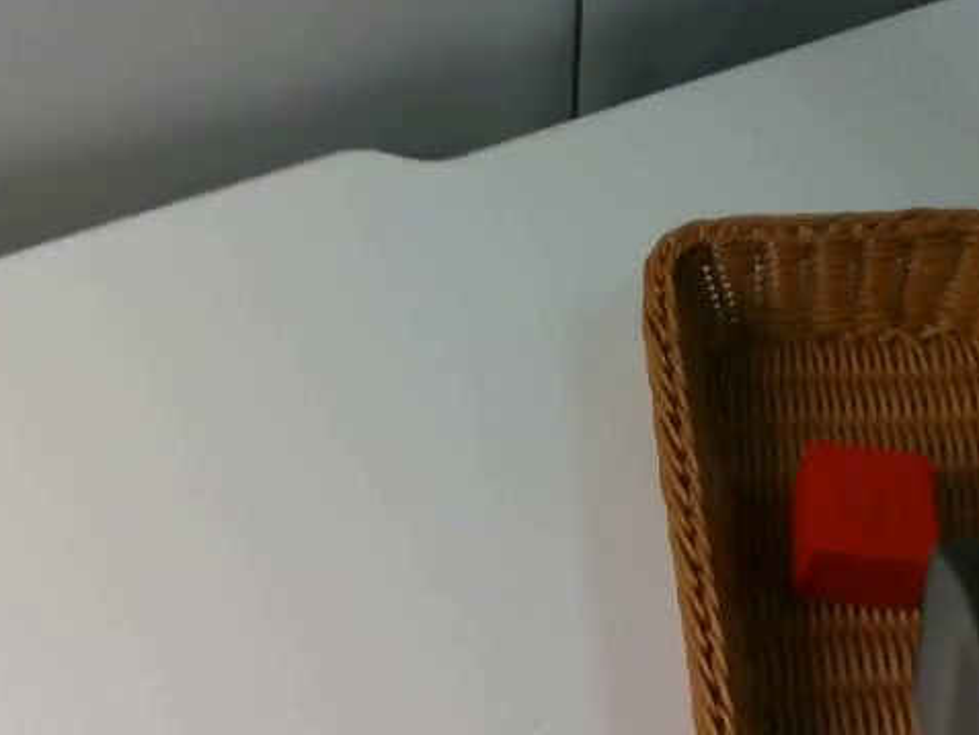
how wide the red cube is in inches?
2.2 inches
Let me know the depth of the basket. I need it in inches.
24.4 inches
